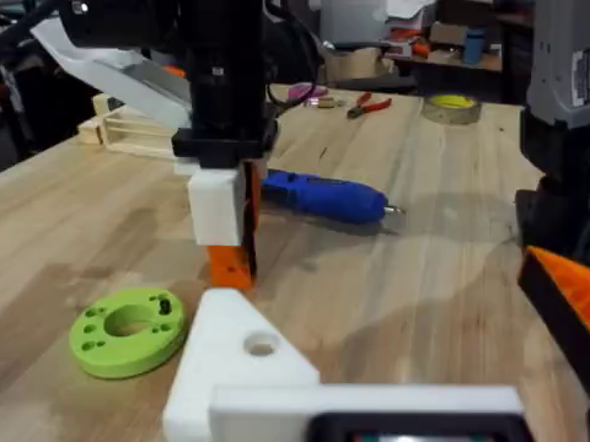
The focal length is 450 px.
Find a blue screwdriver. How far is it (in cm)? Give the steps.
Pixel: (346, 201)
Edges: (328, 218), (336, 179)
Apparent size = √((336 − 328)² + (218 − 179)²) = 40 px
Actual size ≈ 4.5 cm
Distance from the camera = focal length × actual size ÷ apparent size = 450 × 4.5 ÷ 40 = 50.6 cm
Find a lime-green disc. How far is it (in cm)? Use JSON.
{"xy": [127, 337], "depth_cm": 37.2}
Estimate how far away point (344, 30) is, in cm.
191.5
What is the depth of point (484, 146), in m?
0.712
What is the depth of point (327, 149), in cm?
70.8
